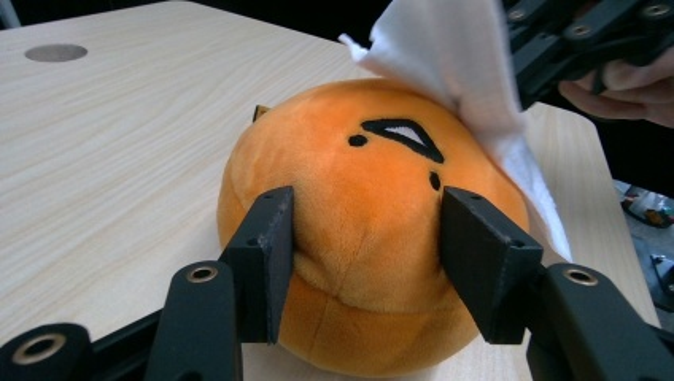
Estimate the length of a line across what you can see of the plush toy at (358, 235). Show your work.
Actual span ≈ 9.4 cm
Endpoints: (299, 354), (427, 98)
Apparent span = √((427 − 299)² + (354 − 98)²) = 286 px
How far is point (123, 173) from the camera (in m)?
0.22
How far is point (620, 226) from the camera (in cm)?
24.7
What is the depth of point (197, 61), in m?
0.36
